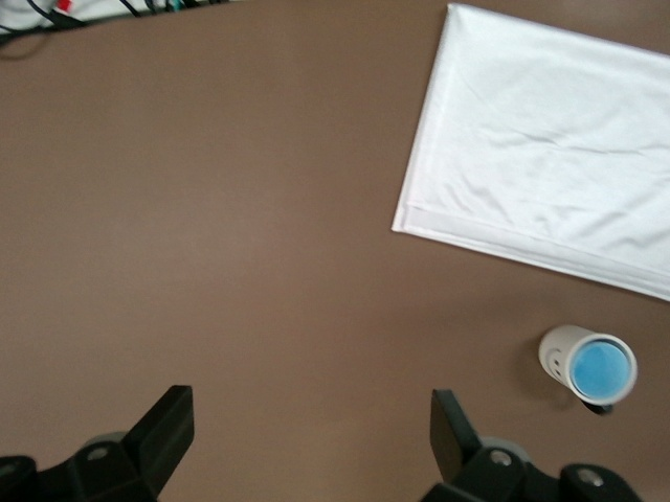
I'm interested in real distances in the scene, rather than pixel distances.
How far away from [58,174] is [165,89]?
21.0 centimetres

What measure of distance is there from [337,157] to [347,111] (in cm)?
7.1

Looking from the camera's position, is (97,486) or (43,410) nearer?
(97,486)

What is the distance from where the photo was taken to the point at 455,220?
61.5 centimetres

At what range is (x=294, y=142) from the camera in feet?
2.019

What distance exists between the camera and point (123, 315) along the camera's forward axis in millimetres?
622

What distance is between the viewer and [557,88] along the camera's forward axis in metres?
0.610

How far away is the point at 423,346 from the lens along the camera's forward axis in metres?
0.624

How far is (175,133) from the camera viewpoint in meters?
0.614

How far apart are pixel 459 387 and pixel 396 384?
9.8 cm

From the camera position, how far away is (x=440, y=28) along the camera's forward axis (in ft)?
2.004

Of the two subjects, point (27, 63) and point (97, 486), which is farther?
point (27, 63)

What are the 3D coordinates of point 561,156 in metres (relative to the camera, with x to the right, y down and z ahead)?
(0.340, -0.151, 0.613)

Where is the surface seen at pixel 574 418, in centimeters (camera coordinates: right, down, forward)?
(36.9, 25.6, 62.9)

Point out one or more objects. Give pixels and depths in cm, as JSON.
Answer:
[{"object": "blue cup", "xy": [602, 368], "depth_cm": 54.3}, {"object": "mug", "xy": [555, 350], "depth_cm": 58.0}]

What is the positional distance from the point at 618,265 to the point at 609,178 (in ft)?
0.439

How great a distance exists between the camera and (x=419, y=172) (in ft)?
2.016

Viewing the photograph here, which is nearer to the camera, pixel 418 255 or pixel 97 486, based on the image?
pixel 97 486
